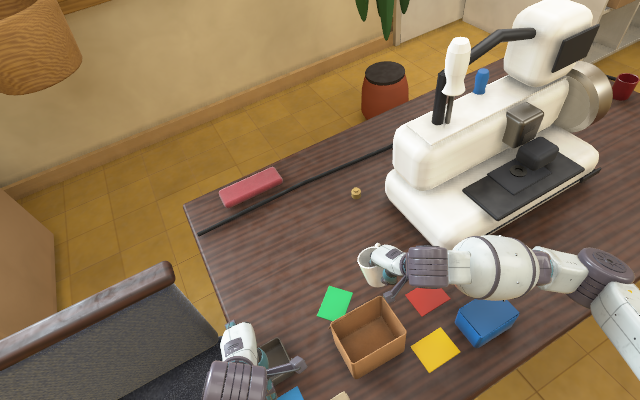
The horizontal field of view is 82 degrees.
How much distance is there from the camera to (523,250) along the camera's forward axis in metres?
0.794

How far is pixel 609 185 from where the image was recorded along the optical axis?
1287mm

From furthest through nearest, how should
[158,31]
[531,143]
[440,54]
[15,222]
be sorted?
1. [440,54]
2. [158,31]
3. [15,222]
4. [531,143]

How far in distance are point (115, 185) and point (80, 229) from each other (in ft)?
1.329

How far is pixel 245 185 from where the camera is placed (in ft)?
4.830

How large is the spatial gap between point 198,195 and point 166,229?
316mm

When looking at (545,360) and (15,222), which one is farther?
(15,222)

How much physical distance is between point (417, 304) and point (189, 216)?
90.1 centimetres

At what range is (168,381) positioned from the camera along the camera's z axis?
1.281 m

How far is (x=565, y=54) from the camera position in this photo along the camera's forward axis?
104.9cm

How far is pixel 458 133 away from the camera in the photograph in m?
1.096

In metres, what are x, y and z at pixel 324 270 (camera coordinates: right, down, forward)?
(0.015, 0.230, 1.212)

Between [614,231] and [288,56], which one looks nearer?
[614,231]

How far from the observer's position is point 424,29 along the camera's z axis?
140.43 inches

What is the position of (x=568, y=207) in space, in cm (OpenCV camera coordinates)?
(83.5, 2.5, 125.0)

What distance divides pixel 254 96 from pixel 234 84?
19.1 centimetres

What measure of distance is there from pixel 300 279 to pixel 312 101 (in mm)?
2207

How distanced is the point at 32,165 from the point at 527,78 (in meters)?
3.179

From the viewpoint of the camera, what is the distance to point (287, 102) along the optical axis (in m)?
3.161

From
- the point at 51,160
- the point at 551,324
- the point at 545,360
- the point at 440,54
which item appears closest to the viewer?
the point at 551,324

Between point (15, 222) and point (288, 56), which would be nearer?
point (15, 222)

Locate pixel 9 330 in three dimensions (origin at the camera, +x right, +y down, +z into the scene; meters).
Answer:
(-1.388, 0.583, 1.663)

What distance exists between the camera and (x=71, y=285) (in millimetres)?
2210
